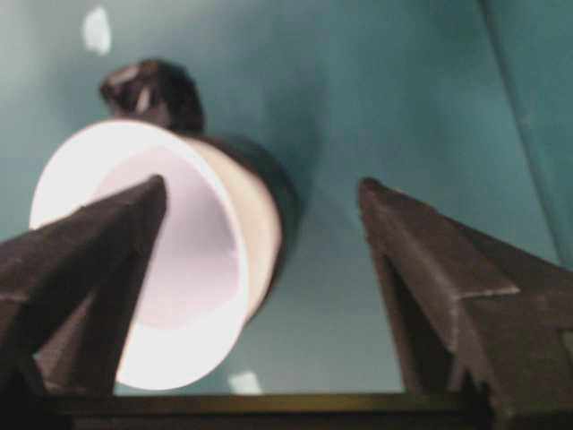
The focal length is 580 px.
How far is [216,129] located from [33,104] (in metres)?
0.09

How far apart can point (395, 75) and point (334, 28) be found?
1.29 inches

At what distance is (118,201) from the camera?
13.5 cm

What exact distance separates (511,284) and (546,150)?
0.17 m

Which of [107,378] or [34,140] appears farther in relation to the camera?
[34,140]

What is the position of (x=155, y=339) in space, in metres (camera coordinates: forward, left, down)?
(0.205, 0.045, 0.041)

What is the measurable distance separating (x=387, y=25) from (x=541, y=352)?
0.19 metres

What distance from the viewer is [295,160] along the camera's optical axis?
257 millimetres

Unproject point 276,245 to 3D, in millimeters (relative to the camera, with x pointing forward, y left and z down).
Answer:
(210, 2, 8)

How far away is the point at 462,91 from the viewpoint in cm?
24.4

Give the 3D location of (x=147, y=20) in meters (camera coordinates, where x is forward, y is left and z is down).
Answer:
(0.257, 0.060, -0.090)

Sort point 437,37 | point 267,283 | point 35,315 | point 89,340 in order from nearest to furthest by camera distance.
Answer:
1. point 35,315
2. point 89,340
3. point 267,283
4. point 437,37

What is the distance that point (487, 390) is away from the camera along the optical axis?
0.08m

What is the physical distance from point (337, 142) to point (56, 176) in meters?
0.12

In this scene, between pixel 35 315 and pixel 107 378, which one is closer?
pixel 35 315

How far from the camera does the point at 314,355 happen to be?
0.875 feet

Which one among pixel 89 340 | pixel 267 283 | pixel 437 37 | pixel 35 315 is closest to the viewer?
pixel 35 315

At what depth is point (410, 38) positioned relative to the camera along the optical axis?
244 mm

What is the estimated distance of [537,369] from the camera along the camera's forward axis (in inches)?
2.98

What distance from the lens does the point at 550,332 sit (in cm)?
8.2

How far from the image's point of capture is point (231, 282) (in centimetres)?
23.9

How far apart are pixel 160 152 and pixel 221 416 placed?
0.470 ft

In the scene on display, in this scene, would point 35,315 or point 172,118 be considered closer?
point 35,315
